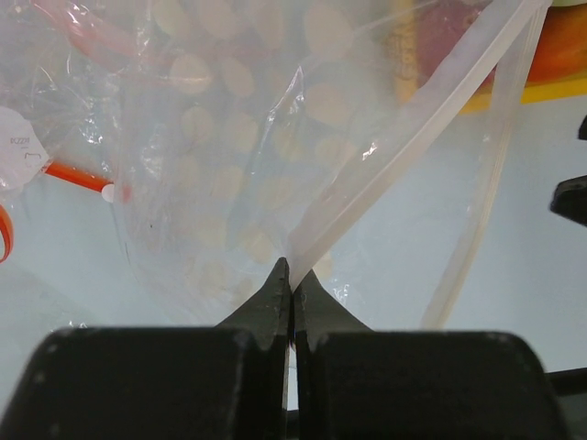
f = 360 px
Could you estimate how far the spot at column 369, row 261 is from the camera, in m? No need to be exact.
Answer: 0.34 meters
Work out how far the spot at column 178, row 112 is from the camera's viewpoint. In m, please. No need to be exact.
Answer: 0.30 meters
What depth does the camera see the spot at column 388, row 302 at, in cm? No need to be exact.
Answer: 36 centimeters
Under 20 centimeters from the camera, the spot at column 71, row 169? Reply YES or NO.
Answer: NO
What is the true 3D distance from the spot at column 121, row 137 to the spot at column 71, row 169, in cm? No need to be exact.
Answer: 5 centimeters
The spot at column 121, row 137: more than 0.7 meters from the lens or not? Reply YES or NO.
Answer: NO
